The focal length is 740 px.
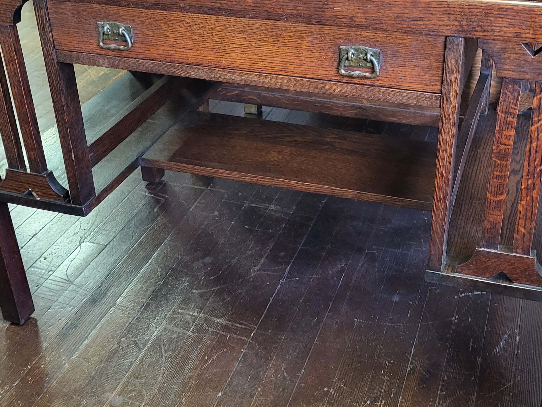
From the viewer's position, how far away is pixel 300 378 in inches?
60.6

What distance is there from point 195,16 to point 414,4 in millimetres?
365

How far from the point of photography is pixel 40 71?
3030 millimetres

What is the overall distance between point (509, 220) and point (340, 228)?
703mm

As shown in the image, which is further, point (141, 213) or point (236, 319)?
point (141, 213)

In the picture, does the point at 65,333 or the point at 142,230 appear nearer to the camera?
the point at 65,333

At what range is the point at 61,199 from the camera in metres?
1.50

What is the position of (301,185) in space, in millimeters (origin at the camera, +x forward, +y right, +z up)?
(1547, 64, 38)

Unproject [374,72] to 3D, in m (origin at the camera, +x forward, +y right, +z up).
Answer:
(1.14, 0.16, 0.21)

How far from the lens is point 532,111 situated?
1.08m

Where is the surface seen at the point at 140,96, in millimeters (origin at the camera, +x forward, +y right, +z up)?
(1829, -324, 266)

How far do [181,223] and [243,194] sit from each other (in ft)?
0.73

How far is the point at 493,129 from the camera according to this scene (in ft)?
5.73

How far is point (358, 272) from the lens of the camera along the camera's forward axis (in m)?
1.84

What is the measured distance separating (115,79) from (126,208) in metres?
0.91

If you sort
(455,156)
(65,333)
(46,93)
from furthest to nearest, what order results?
(46,93), (65,333), (455,156)

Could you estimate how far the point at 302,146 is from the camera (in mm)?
1698

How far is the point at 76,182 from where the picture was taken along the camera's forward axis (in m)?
1.46

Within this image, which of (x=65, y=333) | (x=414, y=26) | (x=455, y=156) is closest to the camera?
(x=414, y=26)

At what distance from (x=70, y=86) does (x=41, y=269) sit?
670 mm

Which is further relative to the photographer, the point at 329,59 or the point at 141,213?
the point at 141,213

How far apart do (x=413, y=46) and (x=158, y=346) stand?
0.90 m

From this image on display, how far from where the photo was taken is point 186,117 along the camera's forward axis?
6.12 ft
